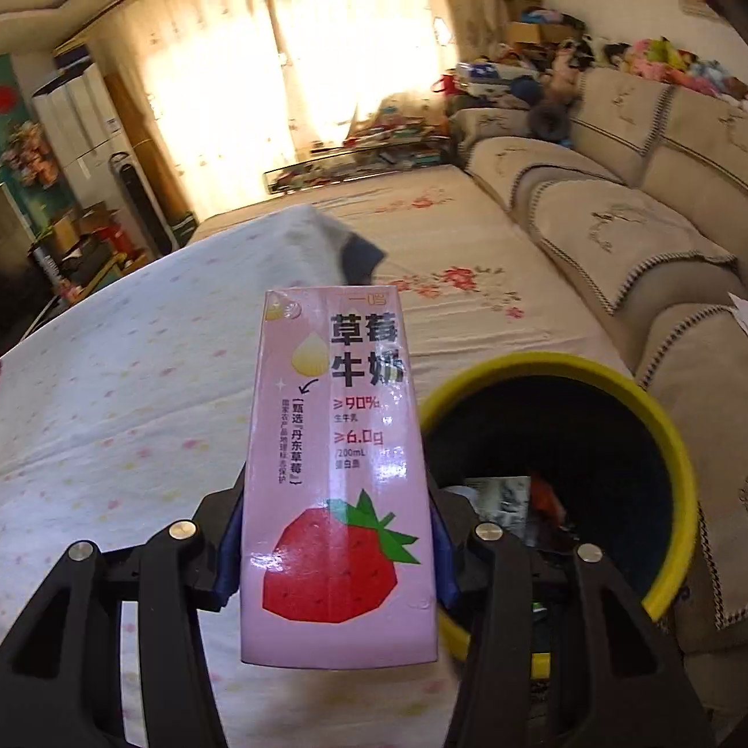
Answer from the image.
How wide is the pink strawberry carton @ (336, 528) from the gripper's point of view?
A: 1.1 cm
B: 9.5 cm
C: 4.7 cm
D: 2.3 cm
C
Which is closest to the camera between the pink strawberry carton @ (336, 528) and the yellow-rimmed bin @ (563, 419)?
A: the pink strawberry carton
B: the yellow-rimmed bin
A
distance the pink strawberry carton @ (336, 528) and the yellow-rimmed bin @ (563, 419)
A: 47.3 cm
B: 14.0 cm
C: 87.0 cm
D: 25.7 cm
D
